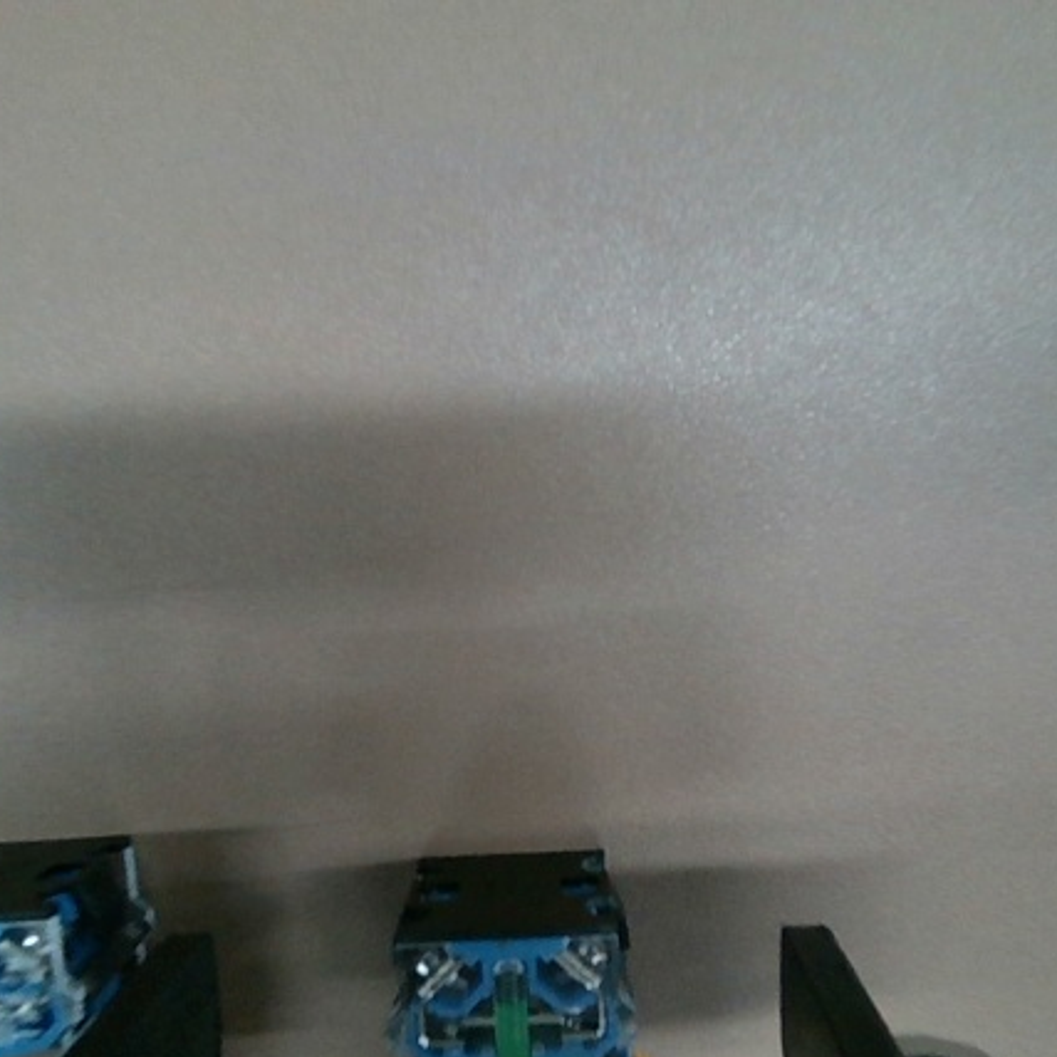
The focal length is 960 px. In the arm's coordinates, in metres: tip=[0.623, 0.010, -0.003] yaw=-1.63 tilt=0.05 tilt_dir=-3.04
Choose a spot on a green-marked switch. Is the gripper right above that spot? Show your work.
Green-marked switch: at (508, 1016)
Going straight down, the gripper lands at: (499, 946)
Gap right in the picture ~ 0.003 m
Gap up in the picture ~ 0.001 m
Picture right, in the arm's axes = (cos(yaw), sin(yaw)) = (cos(-1.63), sin(-1.63)) = (-0.059, -0.998)
Picture up, in the arm's axes = (-sin(yaw), cos(yaw)) = (0.998, -0.059)
Move = gap right * picture right + gap up * picture up = 0.003 * (-0.059, -0.998) + 0.001 * (0.998, -0.059) = (0.001, -0.003) m
New position = tip + move = (0.623, 0.010) + (0.001, -0.003) = (0.624, 0.007) m
Length of the move = sqrt(0.001**2 + (-0.003)**2) = 0.003 m
Lined up (within 0.02 m)? 0.003 < 0.02, so yes
